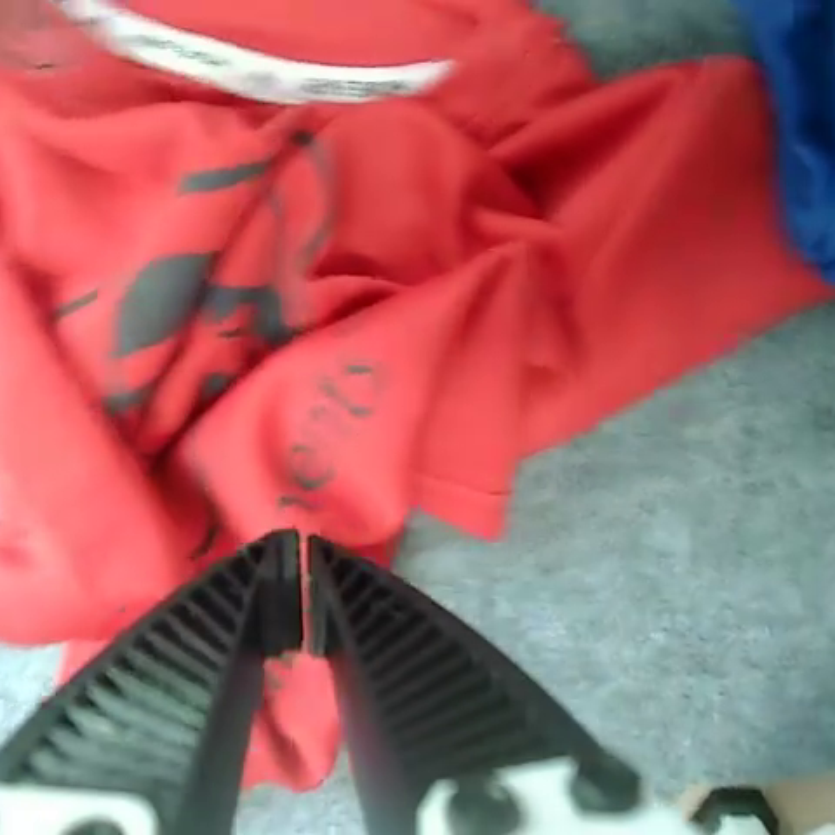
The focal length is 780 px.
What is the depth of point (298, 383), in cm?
18.1
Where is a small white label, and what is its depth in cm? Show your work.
Position in the image: (261, 77)
Edges: (91, 34), (414, 92)
Apparent size = √((414 − 91)² + (92 − 34)²) = 328 px
True size ≈ 7.7 cm
Distance = focal length × true size / apparent size = 780 × 7.7 / 328 = 18.3 cm
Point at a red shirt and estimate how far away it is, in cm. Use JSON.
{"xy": [202, 317], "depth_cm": 18.9}
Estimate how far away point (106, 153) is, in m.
0.175
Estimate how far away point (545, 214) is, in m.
0.179
